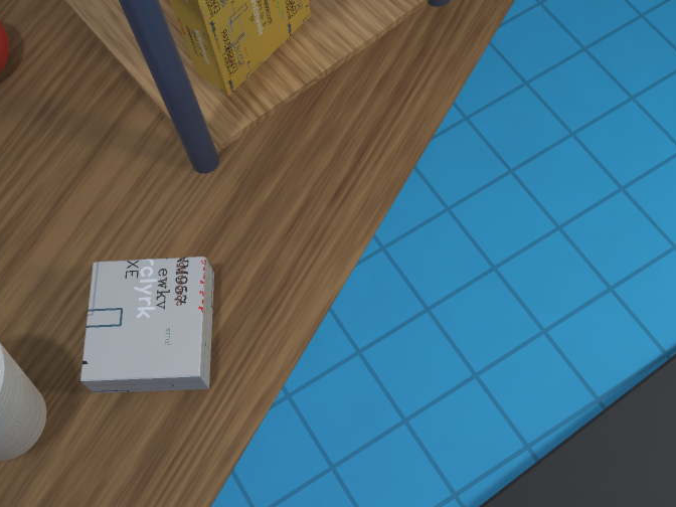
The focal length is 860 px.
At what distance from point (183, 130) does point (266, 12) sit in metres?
0.112

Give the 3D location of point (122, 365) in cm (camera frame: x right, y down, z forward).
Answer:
(-13.4, 6.9, 53.3)

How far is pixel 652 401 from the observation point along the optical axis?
1.701 ft

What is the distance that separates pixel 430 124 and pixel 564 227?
12.2cm

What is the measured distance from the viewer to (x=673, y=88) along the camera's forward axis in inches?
24.52

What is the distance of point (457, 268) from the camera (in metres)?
0.577

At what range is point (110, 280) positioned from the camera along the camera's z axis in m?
0.558

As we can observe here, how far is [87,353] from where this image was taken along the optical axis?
53.8 cm

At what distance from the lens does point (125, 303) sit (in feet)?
1.807

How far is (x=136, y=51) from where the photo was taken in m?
0.663

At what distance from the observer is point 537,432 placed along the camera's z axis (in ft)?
1.731

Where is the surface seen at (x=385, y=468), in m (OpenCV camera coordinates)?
(0.029, 0.131, 0.525)

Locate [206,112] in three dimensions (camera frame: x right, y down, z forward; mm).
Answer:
(-97, -104, 635)

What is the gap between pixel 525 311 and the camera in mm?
561

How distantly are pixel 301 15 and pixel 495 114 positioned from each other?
0.165 metres
